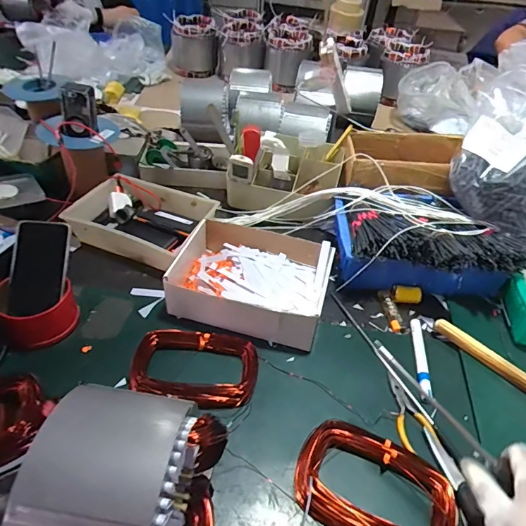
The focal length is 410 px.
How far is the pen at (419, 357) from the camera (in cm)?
63.0
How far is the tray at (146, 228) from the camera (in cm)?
79.6
